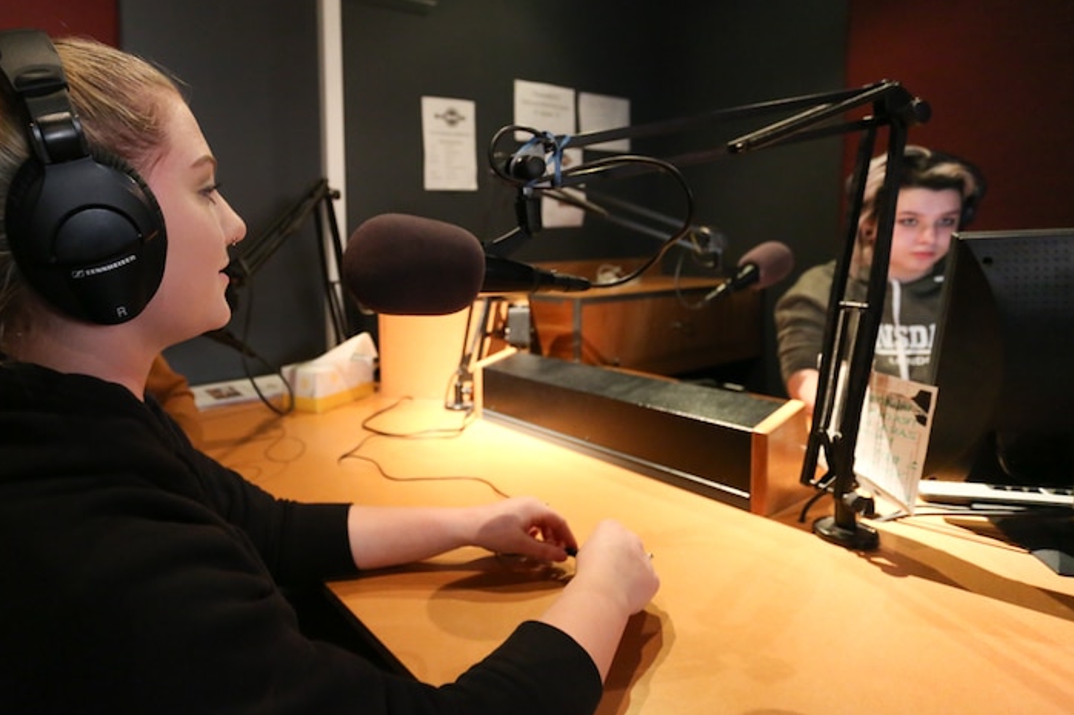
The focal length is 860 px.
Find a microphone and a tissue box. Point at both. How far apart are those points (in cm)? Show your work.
Microphone: pixel (433, 266), depth ≈ 72.4 cm
Tissue box: pixel (334, 375), depth ≈ 141.4 cm
Difference across the image ≈ 17.6 cm
Depth difference = 141.4 − 72.4 = 69.0 cm
Total distance = √(difference across the image² + depth difference²) = √(17.6² + 69.0²) = 71.2 cm
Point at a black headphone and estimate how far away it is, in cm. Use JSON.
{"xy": [74, 196], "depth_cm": 55.2}
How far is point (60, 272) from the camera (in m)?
0.559
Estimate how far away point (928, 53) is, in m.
1.827
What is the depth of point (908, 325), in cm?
147.2
